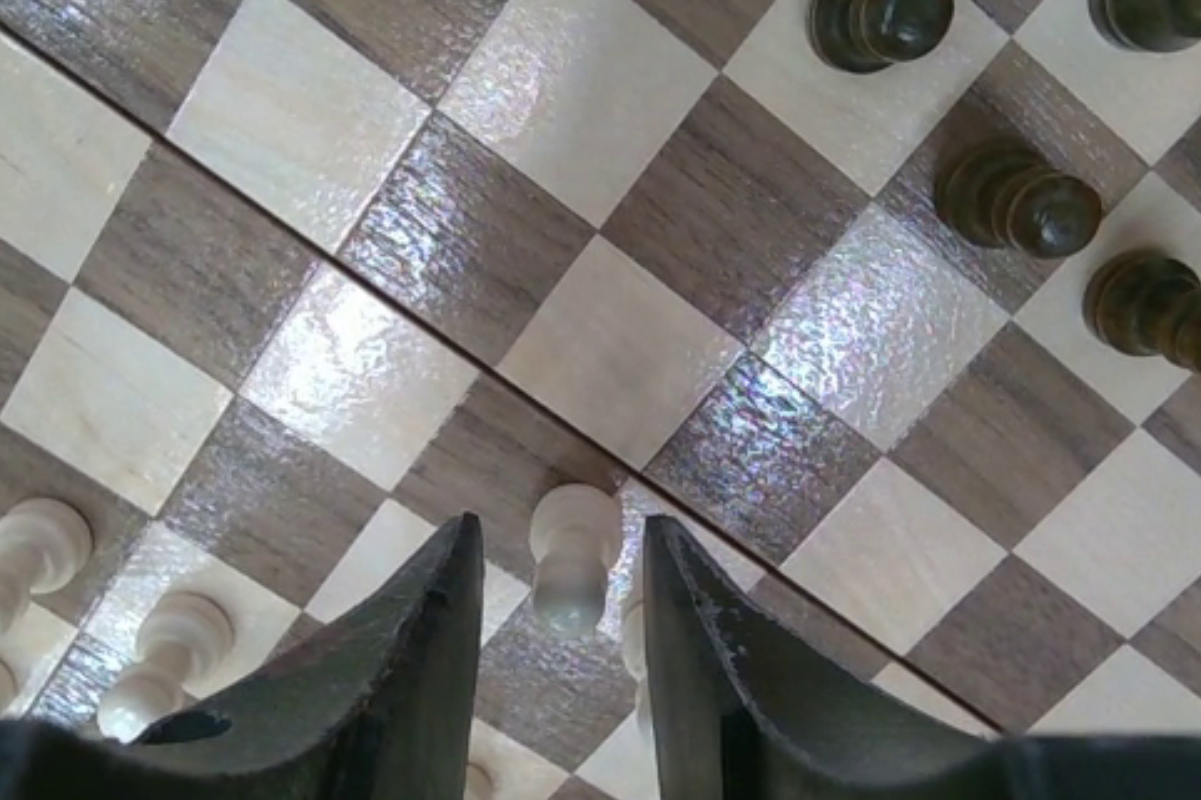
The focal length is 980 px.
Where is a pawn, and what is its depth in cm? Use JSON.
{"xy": [1149, 307], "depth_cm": 14.2}
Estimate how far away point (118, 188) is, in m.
0.15
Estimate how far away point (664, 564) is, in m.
0.12
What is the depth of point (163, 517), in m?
0.17
